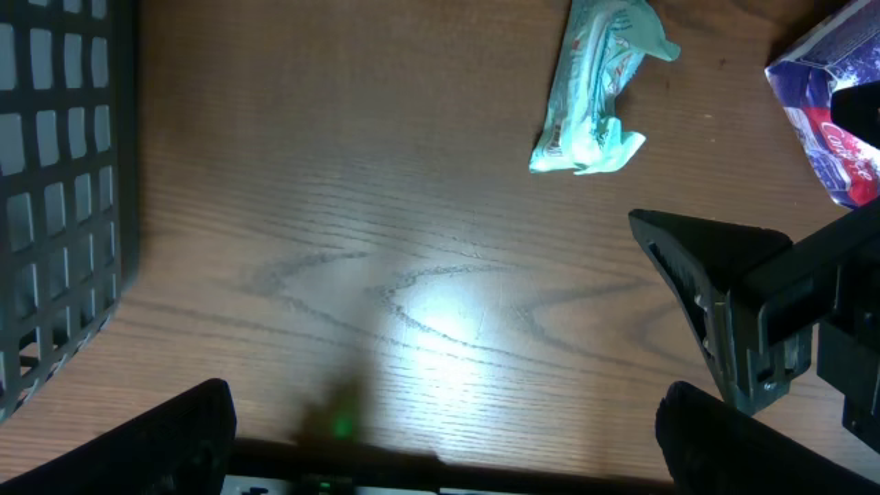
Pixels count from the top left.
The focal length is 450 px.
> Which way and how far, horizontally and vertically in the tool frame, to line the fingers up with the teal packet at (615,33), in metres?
Right 0.095 m / up 0.071 m
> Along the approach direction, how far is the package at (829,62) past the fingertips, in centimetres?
20.7 cm
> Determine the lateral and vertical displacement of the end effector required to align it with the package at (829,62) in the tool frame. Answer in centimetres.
Right 22.3 cm / up 5.6 cm
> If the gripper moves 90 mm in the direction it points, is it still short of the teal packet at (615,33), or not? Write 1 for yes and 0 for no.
1
